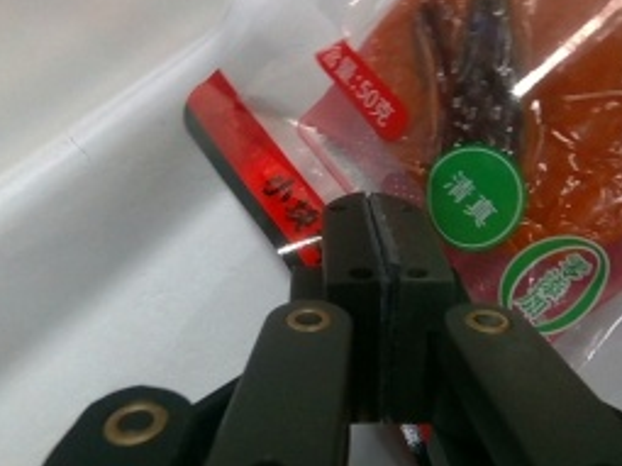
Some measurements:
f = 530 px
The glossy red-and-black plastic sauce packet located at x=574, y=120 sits 9.2 centimeters from the camera.
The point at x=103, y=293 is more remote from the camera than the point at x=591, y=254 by 2.7 centimeters.
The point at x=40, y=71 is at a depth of 14.4 centimeters.
